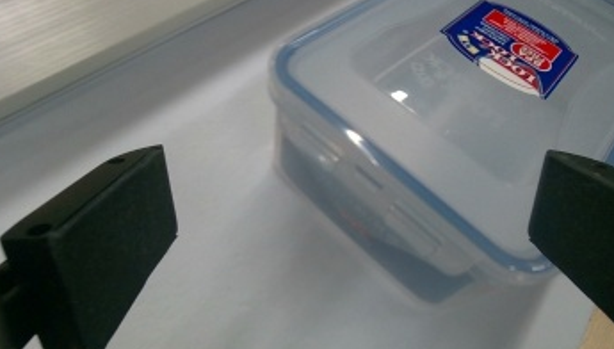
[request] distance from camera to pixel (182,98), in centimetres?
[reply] 21.3 cm
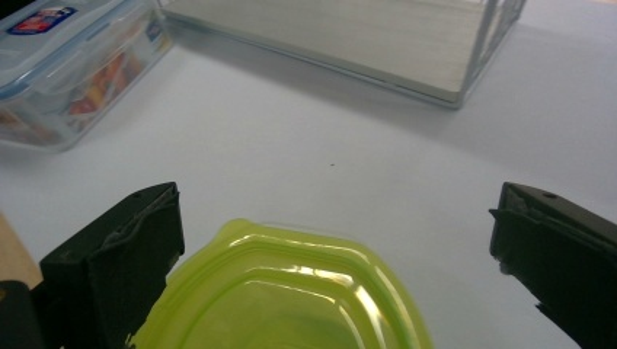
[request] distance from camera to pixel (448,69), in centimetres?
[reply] 25.7 cm
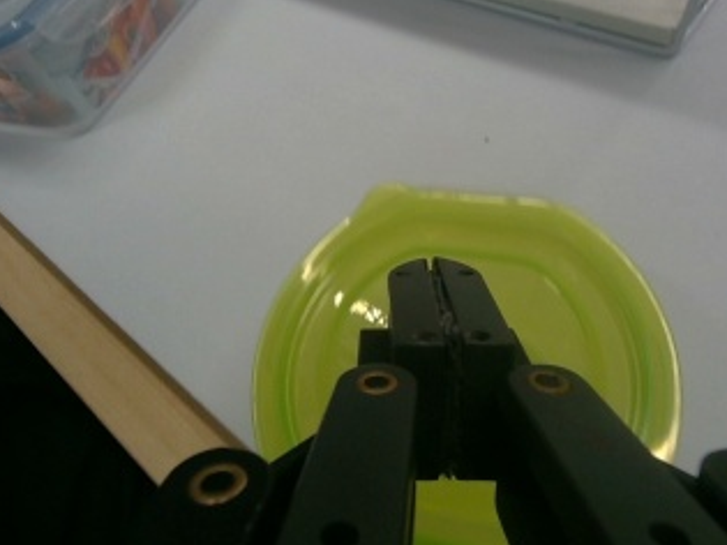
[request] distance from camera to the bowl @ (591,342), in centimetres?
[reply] 18.1 cm
